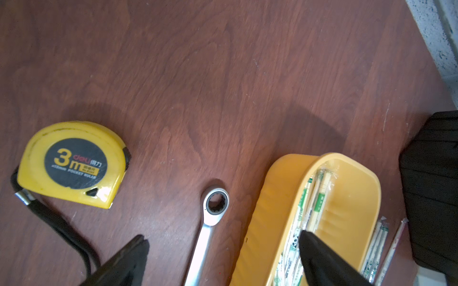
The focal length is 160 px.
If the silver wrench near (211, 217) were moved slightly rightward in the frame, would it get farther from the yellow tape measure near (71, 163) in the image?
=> Yes
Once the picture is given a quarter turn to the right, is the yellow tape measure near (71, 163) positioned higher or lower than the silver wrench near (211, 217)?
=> Higher
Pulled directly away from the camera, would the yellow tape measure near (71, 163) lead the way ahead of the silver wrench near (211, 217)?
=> No
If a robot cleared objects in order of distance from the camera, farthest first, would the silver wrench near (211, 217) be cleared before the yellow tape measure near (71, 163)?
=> Yes
